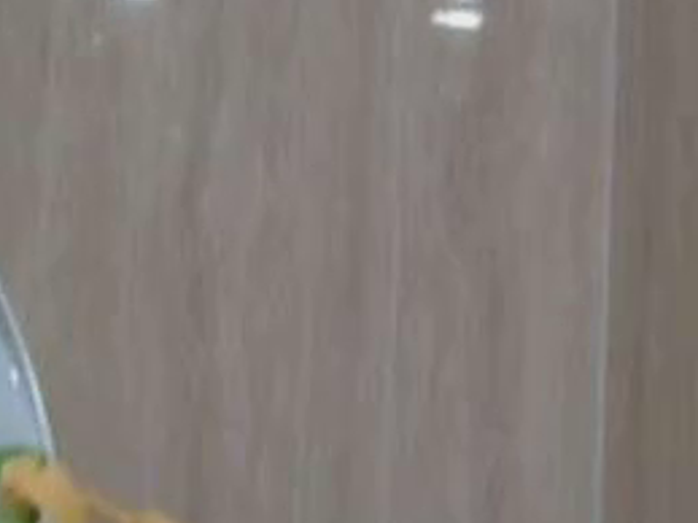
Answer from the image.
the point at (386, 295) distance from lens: 619 millimeters.
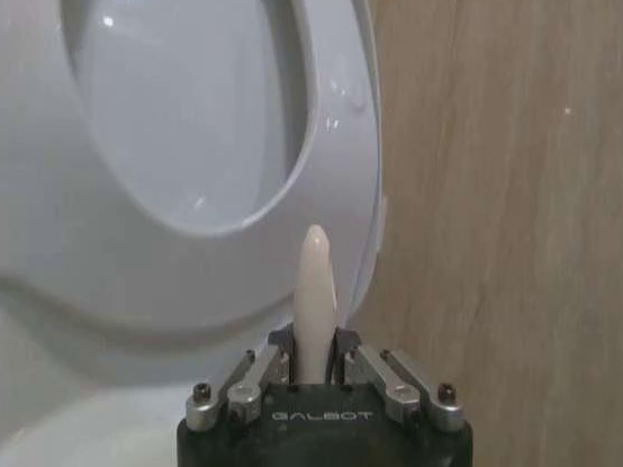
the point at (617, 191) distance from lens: 477 millimeters.
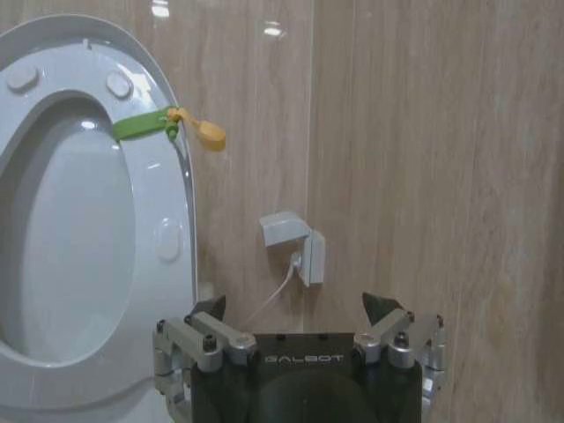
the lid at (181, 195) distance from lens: 413 millimeters.
